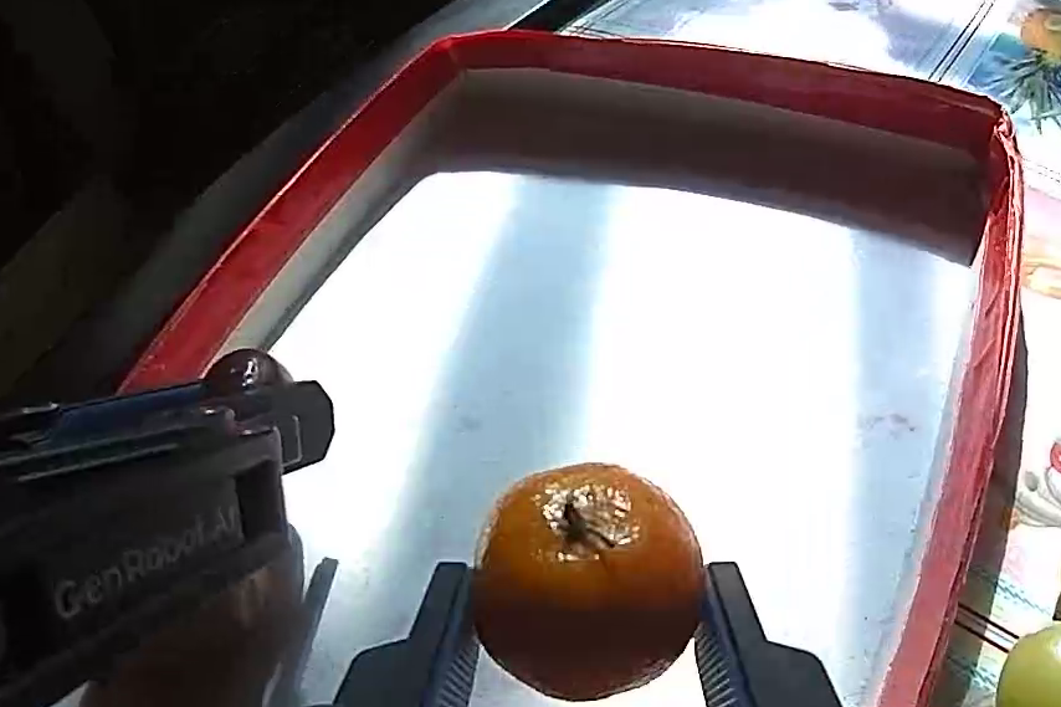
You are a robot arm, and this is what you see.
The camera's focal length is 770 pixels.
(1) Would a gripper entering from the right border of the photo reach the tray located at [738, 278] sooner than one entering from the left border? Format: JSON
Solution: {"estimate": "yes"}
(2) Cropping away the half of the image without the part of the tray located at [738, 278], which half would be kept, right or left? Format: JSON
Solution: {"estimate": "right"}
